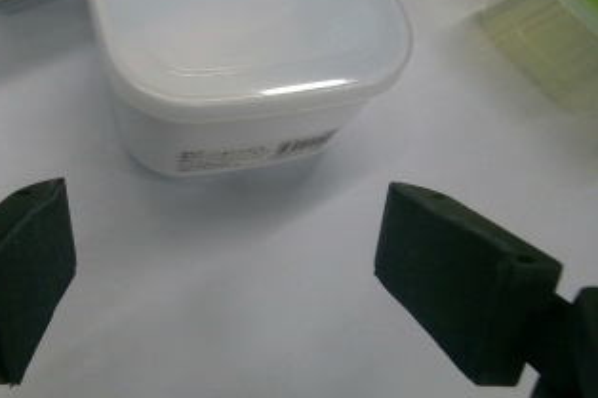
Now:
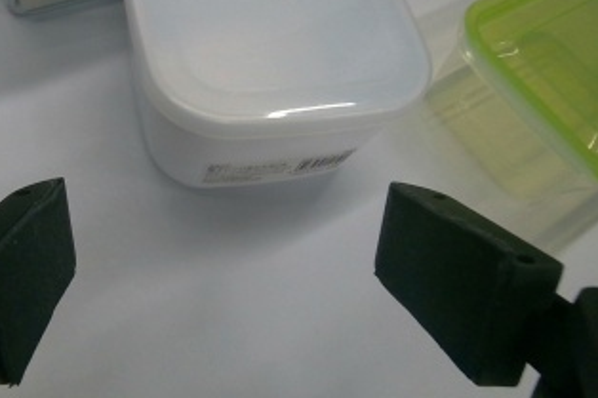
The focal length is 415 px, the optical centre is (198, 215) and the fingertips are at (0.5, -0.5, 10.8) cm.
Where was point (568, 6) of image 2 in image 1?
out of view
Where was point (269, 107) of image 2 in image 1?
[239, 88]
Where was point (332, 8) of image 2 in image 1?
out of view
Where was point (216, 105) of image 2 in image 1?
[182, 89]
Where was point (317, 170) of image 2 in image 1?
[299, 153]
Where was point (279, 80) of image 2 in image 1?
[248, 59]
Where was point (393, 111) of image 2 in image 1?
[376, 84]
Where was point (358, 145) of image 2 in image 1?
[342, 123]
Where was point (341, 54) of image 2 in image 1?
[316, 27]
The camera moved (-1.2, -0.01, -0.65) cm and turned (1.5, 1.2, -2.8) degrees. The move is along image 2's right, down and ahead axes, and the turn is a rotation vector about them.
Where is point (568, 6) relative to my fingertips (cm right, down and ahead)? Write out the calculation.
In image 1: out of view, so can't triangulate
Depth by eye ≈ 21.2 cm
Right of the camera ≈ 19.1 cm
Down from the camera ≈ -10.8 cm
From the fingertips = (right, down, depth) - fingertips = (19.1, -10.8, 21.2) - (0.5, -0.5, 10.8) = (18.6, -10.3, 10.4) cm
Between the fingers? no
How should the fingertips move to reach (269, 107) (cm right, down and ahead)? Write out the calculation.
In image 1: (239, 88)
Lens distortion: small
Corrected for the turn = (239, 88) rotated by (-1.5, -1.2, 2.8) degrees = (236, 102)
Parallax in x = 236 - 269 = -33 px
Pixels from centre = 236 - 198 = 38 px
Depth = (focal length * move right - pixels from centre * move ahead) / parallax = (415 * (-1.2) - 38 * (-0.65)) / (-33) = (-498 - (-24.7)) / (-33) = -473.3 / (-33) = 14.3 cm
Right of the camera = (x - centre x) * depth / focal length = (269 - 198) * 14.3 / 415 = 2.4 cm
Down from the camera = (y - centre y) * depth / focal length = (107 - 215) * 14.3 / 415 = -3.7 cm
From the fingertips = (right, down, depth) - fingertips = (2.4, -3.7, 14.3) - (0.5, -0.5, 10.8) = (1.9, -3.2, 3.5) cm
Between the fingers? no
